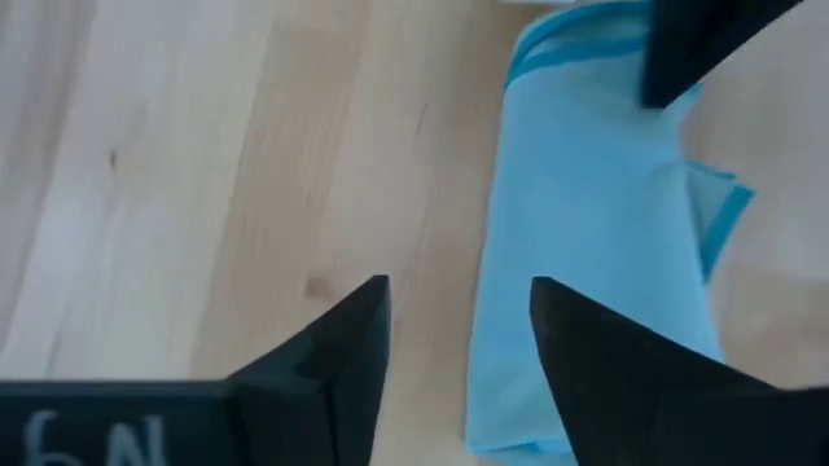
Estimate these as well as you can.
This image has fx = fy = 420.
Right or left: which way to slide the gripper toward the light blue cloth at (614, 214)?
Right

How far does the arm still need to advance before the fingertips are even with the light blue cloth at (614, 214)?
7 cm

